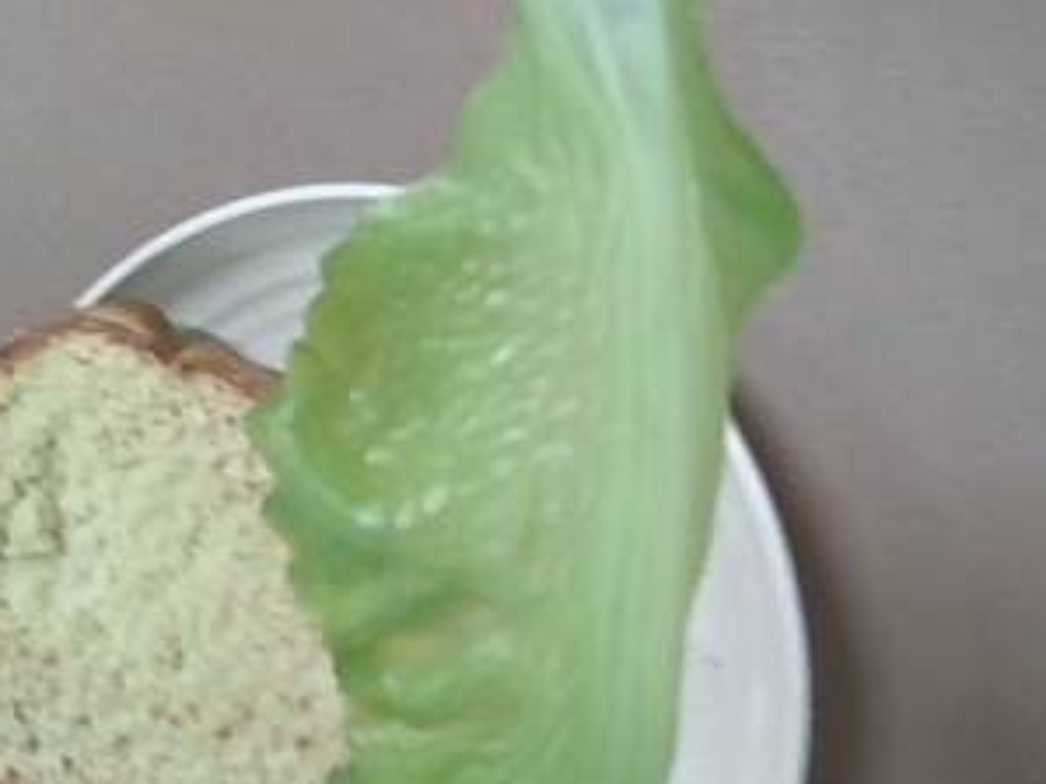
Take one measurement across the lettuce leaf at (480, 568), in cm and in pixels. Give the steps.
Actual size ~ 4.0 cm
Endpoints: (280, 537), (691, 602)
Size in pixels = sqrt((691 - 280)**2 + (602 - 537)**2) = 416 px
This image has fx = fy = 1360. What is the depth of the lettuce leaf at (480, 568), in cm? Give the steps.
Distance from the camera = focal length * actual size / size in pixels = 1360 * 4.0 / 416 = 13.1 cm
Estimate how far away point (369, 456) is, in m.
0.123
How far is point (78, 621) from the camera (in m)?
0.287
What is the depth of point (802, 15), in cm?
26.3
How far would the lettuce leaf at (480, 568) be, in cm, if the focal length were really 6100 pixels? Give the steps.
Distance from the camera = focal length * actual size / size in pixels = 6100 * 4.0 / 416 = 58.7 cm
